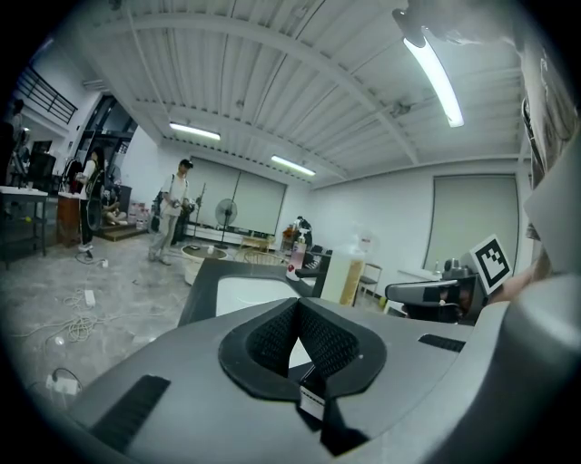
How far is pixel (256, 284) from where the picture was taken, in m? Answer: 0.572 m.
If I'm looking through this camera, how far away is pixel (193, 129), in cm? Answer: 213.9 cm.
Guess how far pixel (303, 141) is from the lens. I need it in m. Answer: 2.839 m.
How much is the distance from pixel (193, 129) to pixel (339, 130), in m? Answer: 3.027 m.
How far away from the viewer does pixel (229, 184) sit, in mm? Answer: 4177 mm.
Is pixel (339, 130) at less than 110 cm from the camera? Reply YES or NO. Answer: NO.
